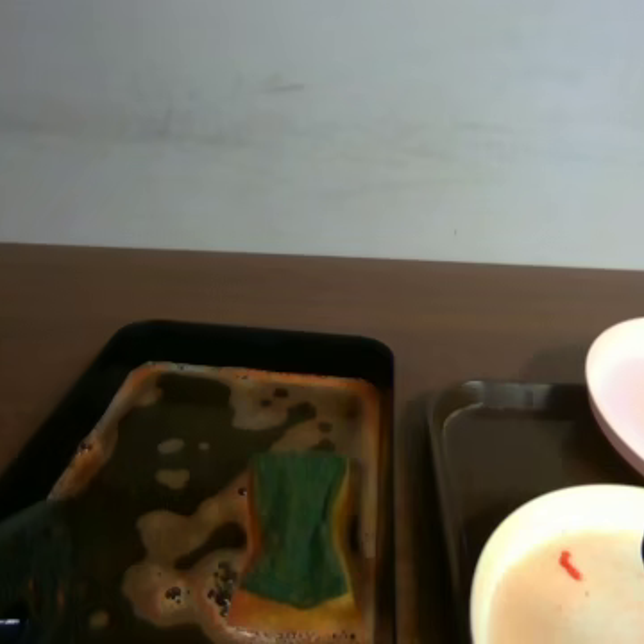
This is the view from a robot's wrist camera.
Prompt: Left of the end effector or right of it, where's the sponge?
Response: Confirmed: left.

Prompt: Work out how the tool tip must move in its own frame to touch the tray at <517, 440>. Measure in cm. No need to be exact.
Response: The gripper should go 10 centimetres to the right, 16 centimetres down and 24 centimetres forward.

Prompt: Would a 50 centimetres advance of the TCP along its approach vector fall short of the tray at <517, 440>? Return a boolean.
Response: False

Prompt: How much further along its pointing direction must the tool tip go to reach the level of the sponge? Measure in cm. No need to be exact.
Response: 11 centimetres forward.

